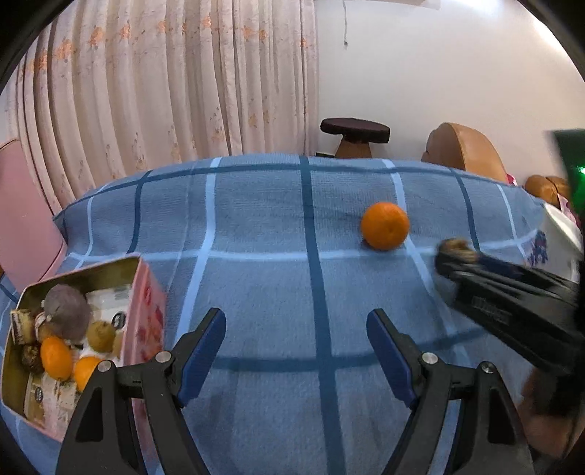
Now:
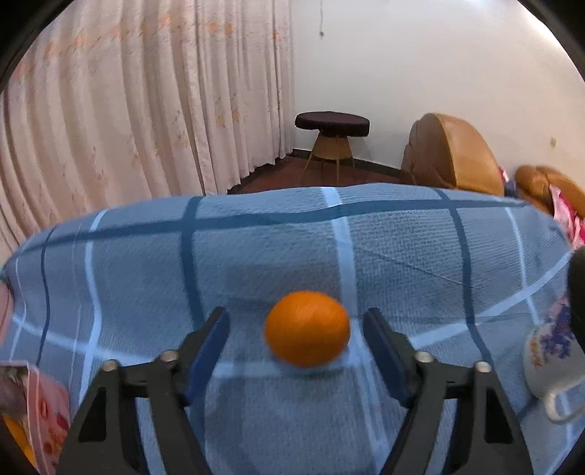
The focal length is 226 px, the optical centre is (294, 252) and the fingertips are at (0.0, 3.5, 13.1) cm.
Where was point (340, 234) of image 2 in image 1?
[396, 181]
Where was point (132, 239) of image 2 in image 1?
[259, 172]
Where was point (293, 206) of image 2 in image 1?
[367, 165]
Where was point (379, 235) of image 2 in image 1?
[417, 184]
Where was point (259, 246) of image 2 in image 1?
[351, 183]
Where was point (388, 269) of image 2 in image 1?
[424, 205]
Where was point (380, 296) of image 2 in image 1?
[420, 219]
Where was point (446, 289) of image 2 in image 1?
[458, 223]
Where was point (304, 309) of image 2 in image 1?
[387, 207]
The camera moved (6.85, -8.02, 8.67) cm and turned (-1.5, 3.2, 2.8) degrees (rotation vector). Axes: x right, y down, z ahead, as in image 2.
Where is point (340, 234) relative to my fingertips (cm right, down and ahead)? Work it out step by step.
Same point in image 1: (396, 181)
Lens distortion: too large to triangulate
Depth ≈ 14.6 cm
Right of the camera = (x - centre x) * depth / focal length = (340 - 294) * 14.6 / 226 = 3.0 cm
Down from the camera = (y - centre y) * depth / focal length = (234 - 252) * 14.6 / 226 = -1.2 cm
From the fingertips = (right, down, depth) - fingertips = (3.0, -1.2, 14.6) - (0.0, 3.5, 13.1) = (3.0, -4.7, 1.5) cm
Would the fingertips close on that exact spot? no
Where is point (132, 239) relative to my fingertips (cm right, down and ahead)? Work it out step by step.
Same point in image 1: (259, 172)
Lens distortion: too large to triangulate
Depth ≈ 14.0 cm
Right of the camera ≈ -12.4 cm
Down from the camera ≈ -1.0 cm
From the fingertips = (right, down, depth) - fingertips = (-12.4, -1.0, 14.0) - (0.0, 3.5, 13.1) = (-12.4, -4.5, 0.9) cm
Would the fingertips close on that exact spot? no
